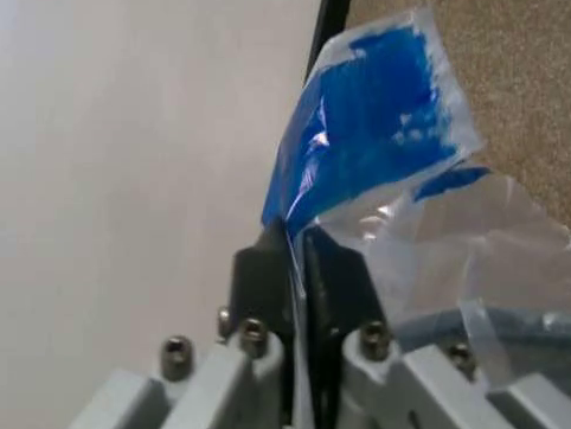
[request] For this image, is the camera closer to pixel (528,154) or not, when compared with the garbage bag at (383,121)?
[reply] no
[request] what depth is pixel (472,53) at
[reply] The estimated depth of pixel (472,53) from the camera is 0.435m.
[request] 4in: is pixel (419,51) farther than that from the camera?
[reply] yes
